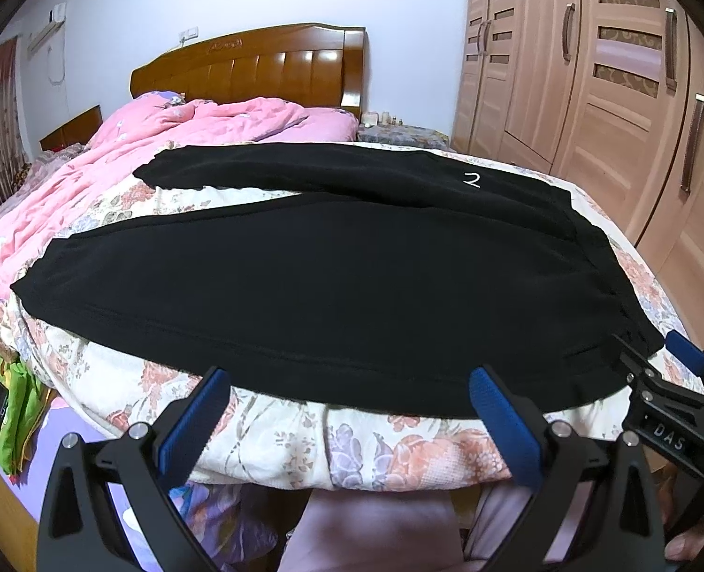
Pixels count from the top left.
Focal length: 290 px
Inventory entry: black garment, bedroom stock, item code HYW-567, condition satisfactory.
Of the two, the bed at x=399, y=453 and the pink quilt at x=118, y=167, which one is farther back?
the pink quilt
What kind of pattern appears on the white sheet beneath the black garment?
A floral pattern
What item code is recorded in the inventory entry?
HYW-567
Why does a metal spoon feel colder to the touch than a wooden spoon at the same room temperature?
Metal conducts heat away from the skin more quickly than wood does.
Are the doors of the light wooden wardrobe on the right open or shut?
They are shut
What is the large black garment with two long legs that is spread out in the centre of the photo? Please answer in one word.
Trousers
